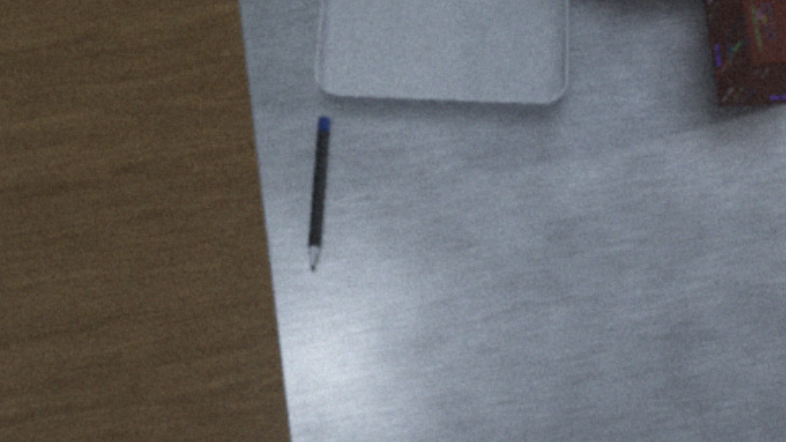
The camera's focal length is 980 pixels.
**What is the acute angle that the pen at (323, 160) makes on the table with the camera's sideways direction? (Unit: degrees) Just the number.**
87

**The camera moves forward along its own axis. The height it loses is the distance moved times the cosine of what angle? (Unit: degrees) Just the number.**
13

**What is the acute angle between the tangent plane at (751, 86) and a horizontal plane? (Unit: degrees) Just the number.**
90

